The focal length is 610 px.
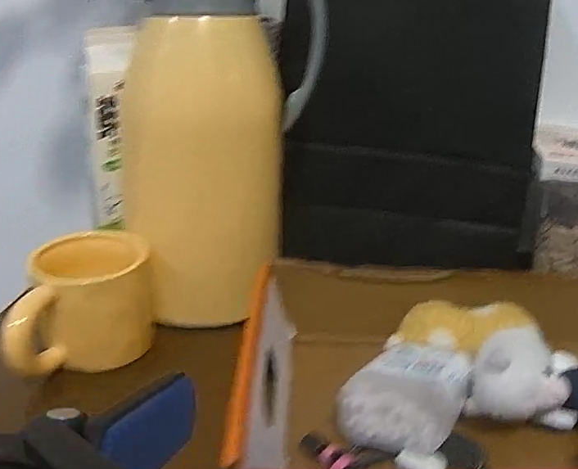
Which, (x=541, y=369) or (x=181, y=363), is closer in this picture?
(x=541, y=369)

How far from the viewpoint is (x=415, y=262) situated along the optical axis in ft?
1.954

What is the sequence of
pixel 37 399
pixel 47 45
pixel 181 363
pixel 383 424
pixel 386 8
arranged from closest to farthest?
pixel 383 424 → pixel 37 399 → pixel 181 363 → pixel 386 8 → pixel 47 45

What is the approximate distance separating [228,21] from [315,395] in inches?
11.03

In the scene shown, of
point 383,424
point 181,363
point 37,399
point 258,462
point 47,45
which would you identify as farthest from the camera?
point 47,45

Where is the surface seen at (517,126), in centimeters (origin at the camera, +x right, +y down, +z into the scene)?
(20.8, -10.0, 52.8)

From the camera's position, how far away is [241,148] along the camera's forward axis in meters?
0.463

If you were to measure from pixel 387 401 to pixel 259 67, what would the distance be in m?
0.269

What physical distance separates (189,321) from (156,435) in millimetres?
378

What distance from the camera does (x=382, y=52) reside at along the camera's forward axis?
21.47 inches

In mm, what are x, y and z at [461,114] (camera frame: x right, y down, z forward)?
(158, -112, 542)

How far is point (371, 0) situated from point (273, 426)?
385 millimetres

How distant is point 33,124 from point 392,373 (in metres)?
0.624

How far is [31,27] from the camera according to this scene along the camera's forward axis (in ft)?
2.358

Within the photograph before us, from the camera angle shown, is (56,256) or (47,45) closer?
(56,256)

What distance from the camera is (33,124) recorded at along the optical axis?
0.764 m

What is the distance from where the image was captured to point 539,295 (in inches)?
17.91

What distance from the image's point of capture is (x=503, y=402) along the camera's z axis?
0.342m

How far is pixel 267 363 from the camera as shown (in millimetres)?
373

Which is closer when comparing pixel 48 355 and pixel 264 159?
pixel 48 355

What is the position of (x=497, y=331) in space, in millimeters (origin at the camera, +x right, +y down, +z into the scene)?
(140, 66, 394)

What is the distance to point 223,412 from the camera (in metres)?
0.401

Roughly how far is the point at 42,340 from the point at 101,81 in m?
0.238
